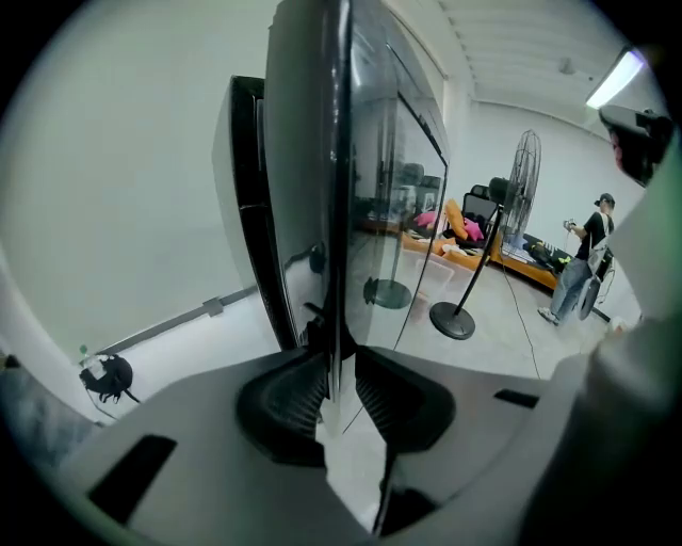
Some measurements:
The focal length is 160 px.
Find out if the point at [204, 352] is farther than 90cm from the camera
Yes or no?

No

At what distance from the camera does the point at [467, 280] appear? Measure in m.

Roughly 1.415m

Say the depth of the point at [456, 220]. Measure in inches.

Roughly 65.3in

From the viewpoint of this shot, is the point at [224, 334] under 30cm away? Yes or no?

No

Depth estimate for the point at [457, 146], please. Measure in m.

Roughly 1.449m

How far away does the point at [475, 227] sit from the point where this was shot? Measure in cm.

Roughly 163.3cm

